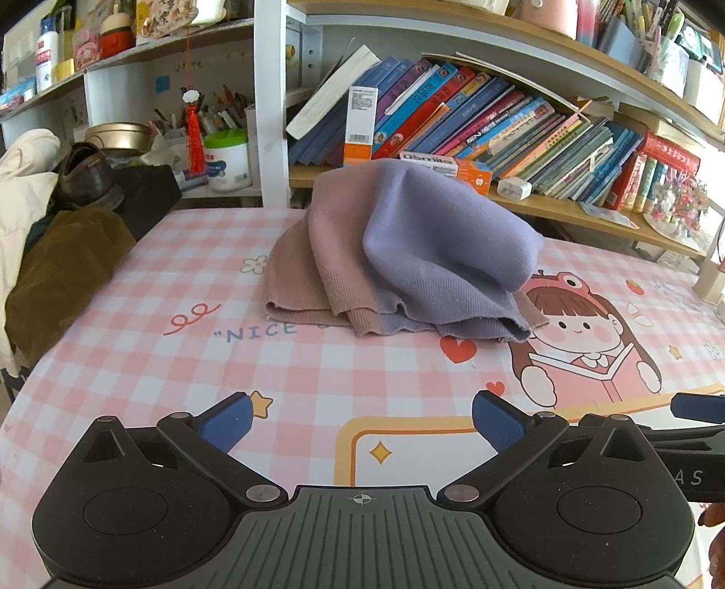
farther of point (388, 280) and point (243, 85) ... point (243, 85)
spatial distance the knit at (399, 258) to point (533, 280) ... 18.8 cm
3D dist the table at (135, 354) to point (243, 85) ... 61.8 cm
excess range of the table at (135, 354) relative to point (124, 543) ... 22.1 cm
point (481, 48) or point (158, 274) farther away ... point (481, 48)
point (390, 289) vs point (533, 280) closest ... point (390, 289)
